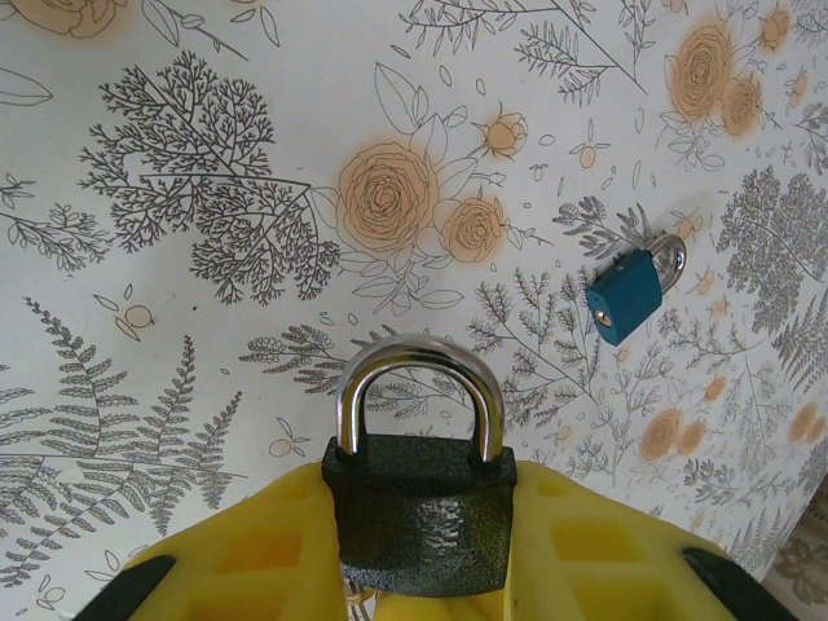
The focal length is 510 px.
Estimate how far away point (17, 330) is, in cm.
14.2
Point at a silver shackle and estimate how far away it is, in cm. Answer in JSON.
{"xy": [404, 349], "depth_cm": 8.0}
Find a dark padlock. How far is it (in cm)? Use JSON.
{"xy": [421, 501], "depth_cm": 8.0}
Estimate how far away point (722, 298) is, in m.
0.315
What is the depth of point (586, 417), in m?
0.287
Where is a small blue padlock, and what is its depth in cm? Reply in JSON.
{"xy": [628, 291], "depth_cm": 24.6}
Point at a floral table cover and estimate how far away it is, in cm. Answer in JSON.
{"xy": [254, 188], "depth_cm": 16.0}
